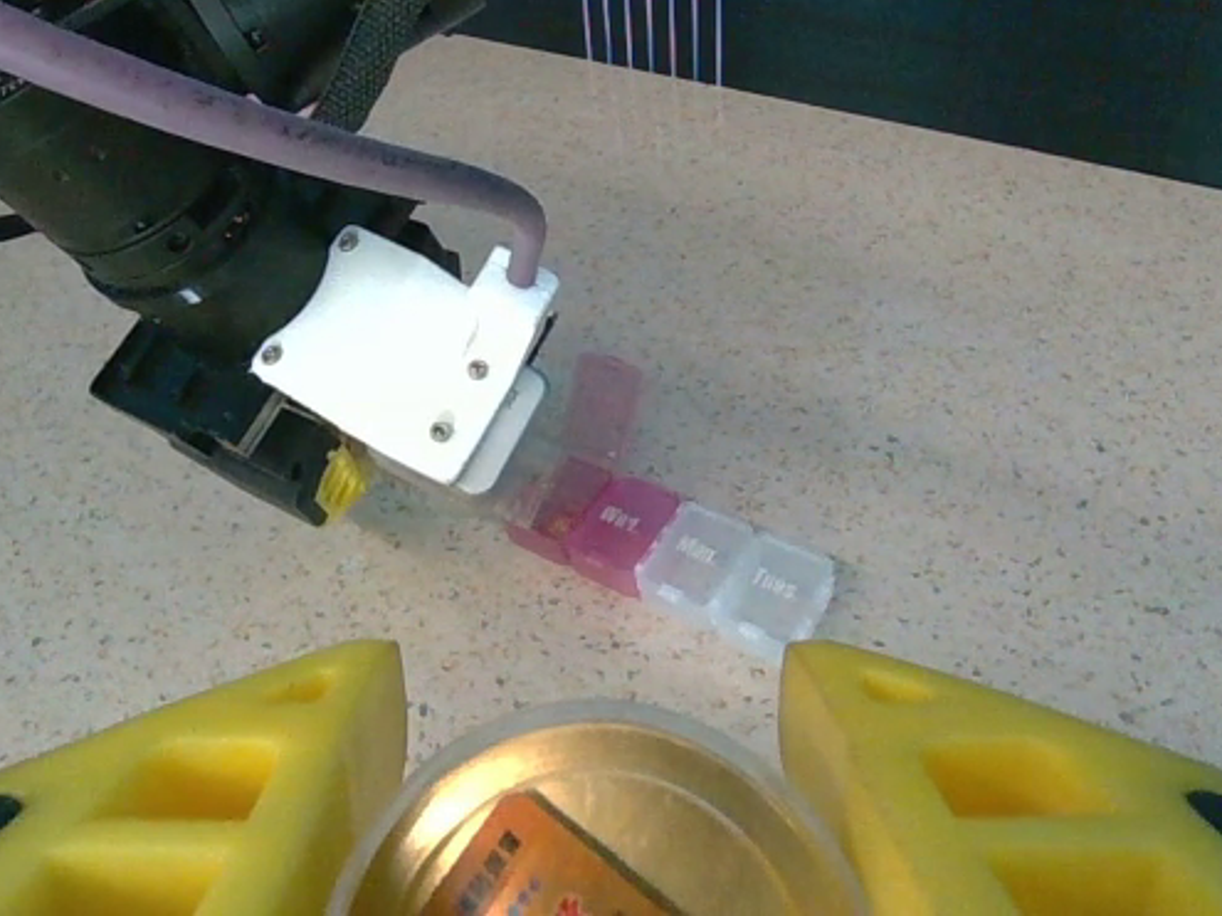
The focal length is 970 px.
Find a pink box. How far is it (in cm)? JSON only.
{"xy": [618, 532], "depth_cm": 33.8}
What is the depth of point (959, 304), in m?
0.45
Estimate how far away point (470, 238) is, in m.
0.54
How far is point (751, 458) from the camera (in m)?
0.39
